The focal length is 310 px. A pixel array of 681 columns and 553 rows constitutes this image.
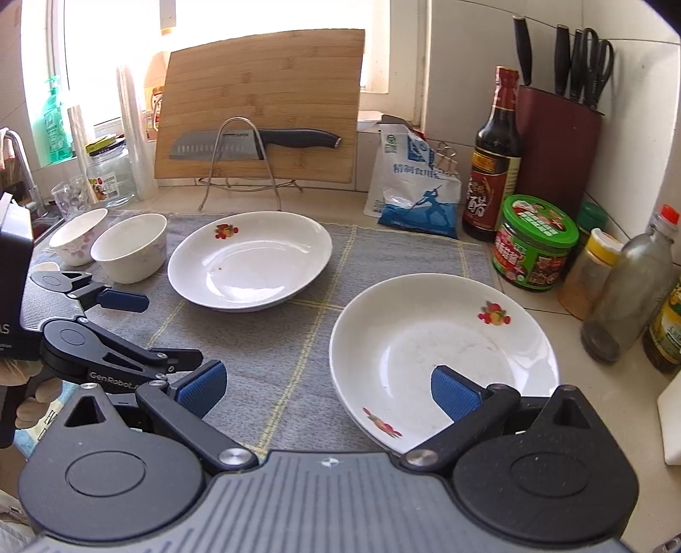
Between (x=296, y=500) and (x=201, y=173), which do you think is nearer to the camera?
(x=296, y=500)

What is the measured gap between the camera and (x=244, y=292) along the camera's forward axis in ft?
1.05

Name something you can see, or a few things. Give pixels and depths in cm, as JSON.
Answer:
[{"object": "salt bag", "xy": [413, 187], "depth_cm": 40.7}, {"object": "bamboo cutting board", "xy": [260, 102], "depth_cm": 41.9}, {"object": "flowered bowl", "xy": [77, 240], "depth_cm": 34.0}]

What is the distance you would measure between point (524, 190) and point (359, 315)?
30.5 centimetres

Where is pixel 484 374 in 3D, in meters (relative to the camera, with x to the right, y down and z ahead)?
(0.130, 0.071, 0.239)

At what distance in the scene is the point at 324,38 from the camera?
0.37 metres

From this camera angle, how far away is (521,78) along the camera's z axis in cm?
33.2

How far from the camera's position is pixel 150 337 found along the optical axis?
0.906ft

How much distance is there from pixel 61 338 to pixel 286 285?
0.736 ft

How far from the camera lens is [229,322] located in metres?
0.29

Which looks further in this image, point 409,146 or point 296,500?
point 409,146

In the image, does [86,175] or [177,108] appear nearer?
[177,108]

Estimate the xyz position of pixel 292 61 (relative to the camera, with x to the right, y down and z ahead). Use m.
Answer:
(-0.056, -0.347, 0.392)

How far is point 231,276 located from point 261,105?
0.28 m

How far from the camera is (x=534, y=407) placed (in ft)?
0.24

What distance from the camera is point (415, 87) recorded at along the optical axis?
19.01 inches

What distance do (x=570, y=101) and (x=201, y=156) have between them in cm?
54.8

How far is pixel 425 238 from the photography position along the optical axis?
40.8 centimetres
